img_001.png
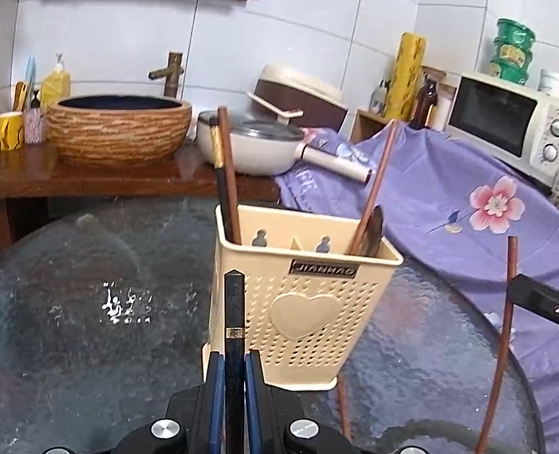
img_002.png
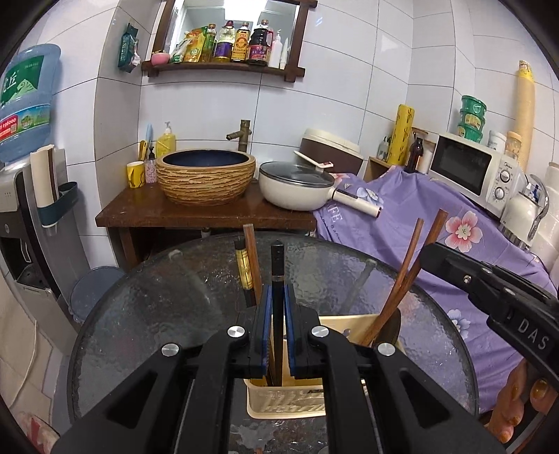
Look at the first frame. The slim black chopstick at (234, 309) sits 0.11 m from the camera.
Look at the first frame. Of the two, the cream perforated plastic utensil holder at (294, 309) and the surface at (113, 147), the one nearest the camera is the cream perforated plastic utensil holder at (294, 309).
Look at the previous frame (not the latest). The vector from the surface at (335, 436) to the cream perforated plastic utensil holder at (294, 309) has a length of 0.19 m.
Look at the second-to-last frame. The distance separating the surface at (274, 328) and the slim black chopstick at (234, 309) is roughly 0.17 m.
